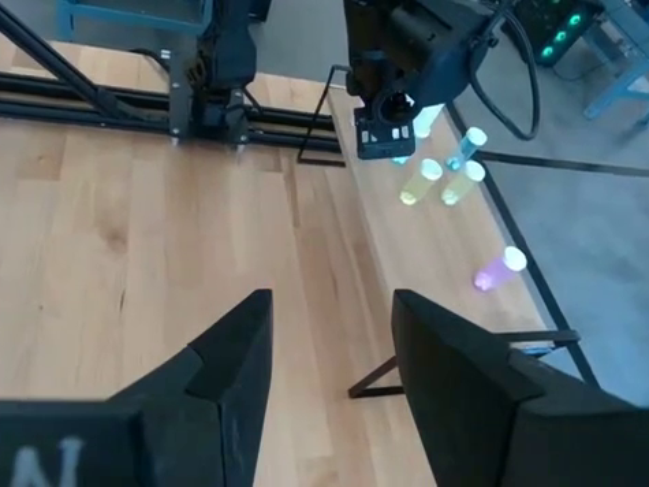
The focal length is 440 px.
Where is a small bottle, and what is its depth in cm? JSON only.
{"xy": [429, 171], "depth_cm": 51.5}
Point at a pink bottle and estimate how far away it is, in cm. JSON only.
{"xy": [511, 263], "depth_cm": 47.0}
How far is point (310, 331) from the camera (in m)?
0.59
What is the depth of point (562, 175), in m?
2.67
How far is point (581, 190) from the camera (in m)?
2.63
